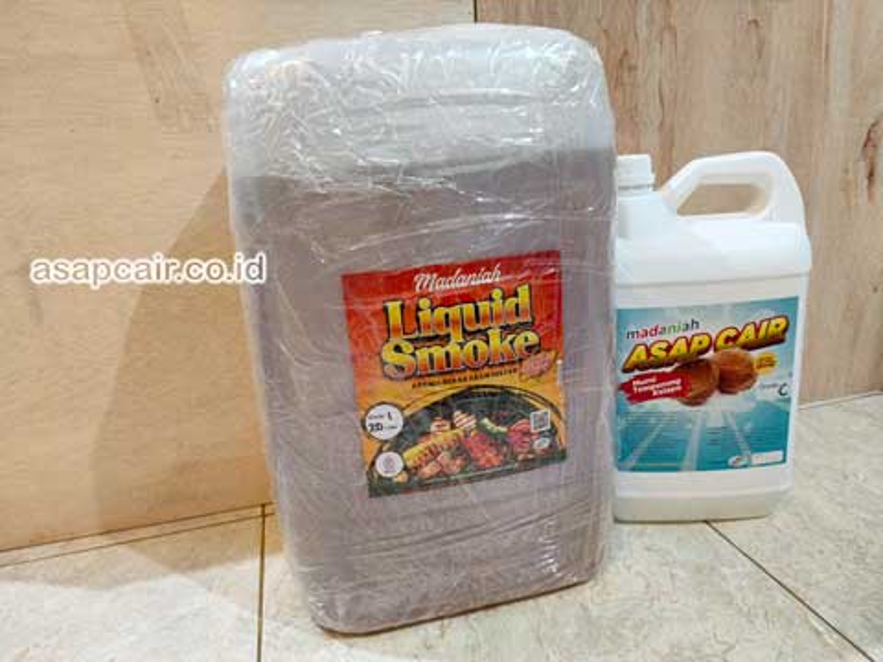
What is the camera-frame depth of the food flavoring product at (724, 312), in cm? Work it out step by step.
Opposite edges: (713, 155), (710, 520)
True size across the view ≈ 33.8 cm
Size in pixels = √((713 − 710)² + (520 − 155)²) = 365 px
Focal length ≈ 590 px
Depth = focal length × true size ÷ size in pixels = 590 × 33.8 ÷ 365 = 54.6 cm
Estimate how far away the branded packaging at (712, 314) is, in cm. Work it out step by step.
Opposite edges: (719, 154), (717, 519)
True size across the view ≈ 33.7 cm
Size in pixels = √((719 − 717)² + (519 − 154)²) = 365 px
Depth = focal length × true size ÷ size in pixels = 590 × 33.7 ÷ 365 = 54.5 cm
